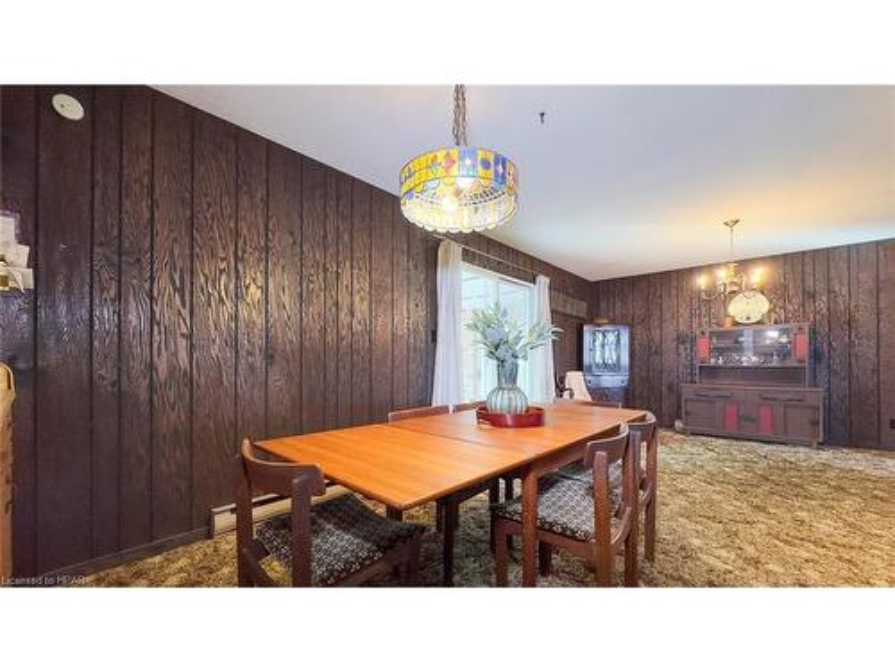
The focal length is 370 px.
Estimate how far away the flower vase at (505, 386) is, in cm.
184.6
